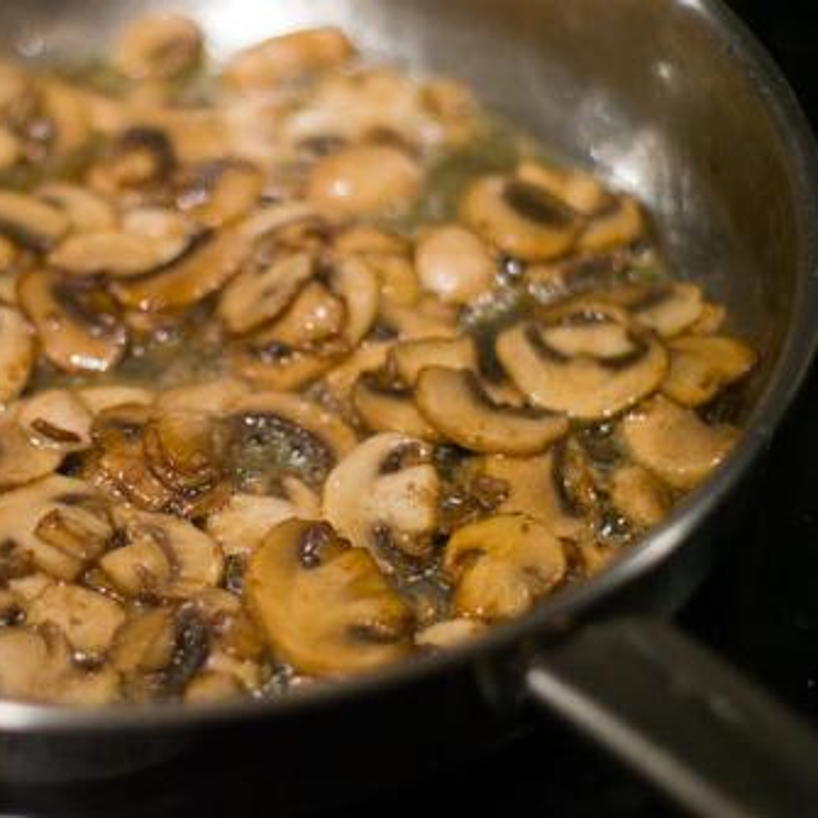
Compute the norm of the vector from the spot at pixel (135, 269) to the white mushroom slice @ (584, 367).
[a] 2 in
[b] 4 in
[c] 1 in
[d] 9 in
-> b
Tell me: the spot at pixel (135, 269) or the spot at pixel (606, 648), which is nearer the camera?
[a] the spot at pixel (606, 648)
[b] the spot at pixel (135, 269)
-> a
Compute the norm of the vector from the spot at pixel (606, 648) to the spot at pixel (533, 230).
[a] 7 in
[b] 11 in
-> a
